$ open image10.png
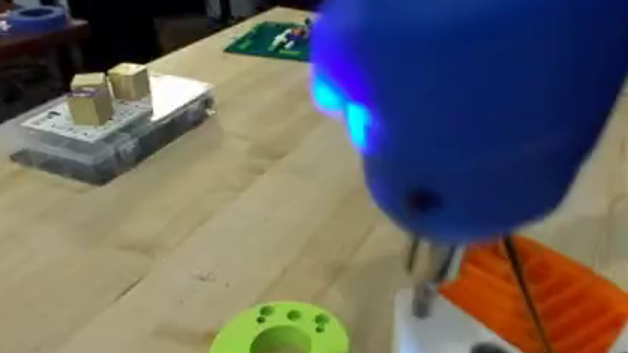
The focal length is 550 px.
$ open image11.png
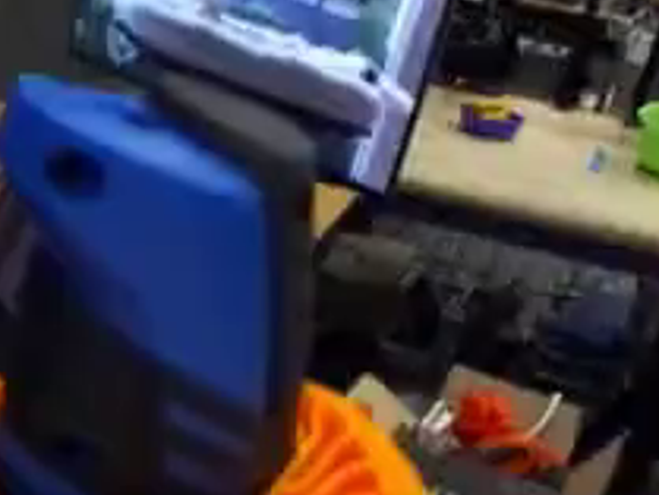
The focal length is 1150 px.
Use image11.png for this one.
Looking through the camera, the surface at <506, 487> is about 0.88 m away.
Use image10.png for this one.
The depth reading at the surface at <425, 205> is 0.07 m.
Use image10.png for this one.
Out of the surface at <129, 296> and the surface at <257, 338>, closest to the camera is the surface at <257, 338>.
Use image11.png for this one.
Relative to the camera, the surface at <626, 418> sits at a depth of 2.36 m.
